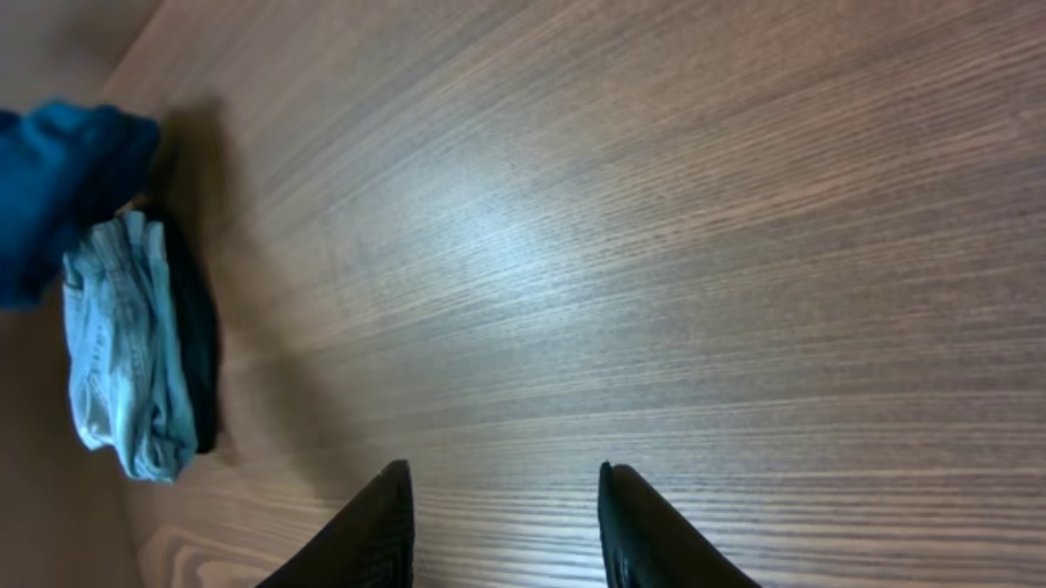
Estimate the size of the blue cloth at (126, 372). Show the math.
Real size ≈ 25.3 cm
Opposite edges: (102, 223), (143, 478)
Size in pixels = sqrt((143 - 102)^2 + (478 - 223)^2) = 258 px
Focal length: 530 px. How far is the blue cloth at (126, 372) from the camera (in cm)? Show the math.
Distance from the camera = focal length * real size / size in pixels = 530 * 25.3 / 258 = 52.0 cm
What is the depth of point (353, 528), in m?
0.067
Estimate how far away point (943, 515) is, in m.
0.217
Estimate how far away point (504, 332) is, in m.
0.335
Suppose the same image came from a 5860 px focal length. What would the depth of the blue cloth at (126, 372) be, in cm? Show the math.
Distance from the camera = focal length * real size / size in pixels = 5860 * 25.3 / 258 = 574.6 cm
